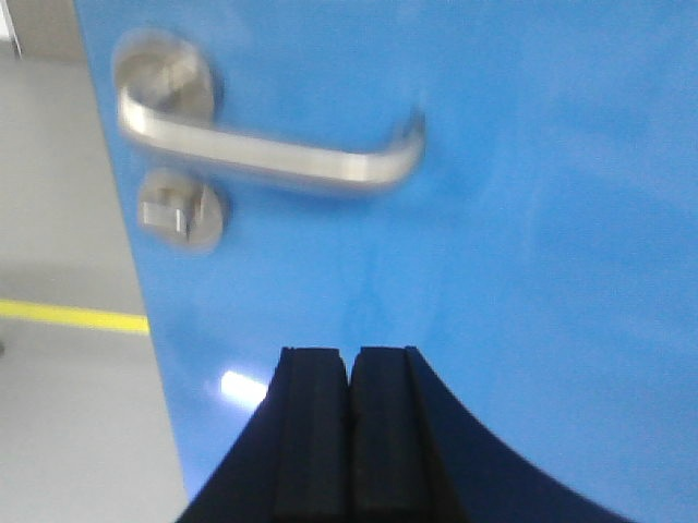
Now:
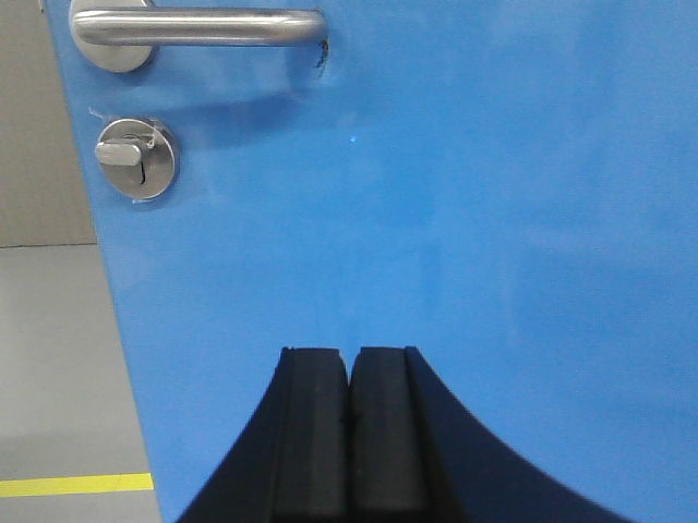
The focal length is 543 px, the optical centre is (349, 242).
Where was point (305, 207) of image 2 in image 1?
[354, 283]
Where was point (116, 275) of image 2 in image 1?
[150, 300]
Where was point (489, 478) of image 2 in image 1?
on the gripper
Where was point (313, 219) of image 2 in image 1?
[360, 294]
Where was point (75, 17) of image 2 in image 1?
[126, 118]
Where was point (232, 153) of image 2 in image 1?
[285, 222]
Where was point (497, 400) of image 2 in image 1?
hidden
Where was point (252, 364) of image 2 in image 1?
hidden
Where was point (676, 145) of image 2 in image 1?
out of view
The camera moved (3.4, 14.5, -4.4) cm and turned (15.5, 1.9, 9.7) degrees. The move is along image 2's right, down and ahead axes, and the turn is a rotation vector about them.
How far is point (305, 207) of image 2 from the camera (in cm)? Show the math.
In image 1: (354, 283)
Lens distortion: small
Without the rotation = (354, 283) rotated by (-15.5, -1.9, -9.7) degrees = (356, 437)
Parallax in y = 437 − 207 = 230 px
Pixels from centre = 437 − 242 = 195 px
Depth = (focal length × move down − pixels from centre × move ahead) ÷ parallax = (543 × 14.5 − 195 × (-4.4)) ÷ 230 = (7873.5 − (-858)) ÷ 230 = 8731.5 ÷ 230 = 38.0 cm
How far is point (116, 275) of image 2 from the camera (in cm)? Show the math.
In image 1: (150, 300)
Lens distortion: small
Without the rotation = (150, 300) rotated by (-15.5, -1.9, -9.7) degrees = (140, 497)
Parallax in y = 497 − 275 = 222 px
Pixels from centre = 497 − 242 = 255 px
Depth = (focal length × move down − pixels from centre × move ahead) ÷ parallax = (543 × 14.5 − 255 × (-4.4)) ÷ 222 = (7873.5 − (-1122)) ÷ 222 = 8995.5 ÷ 222 = 40.5 cm
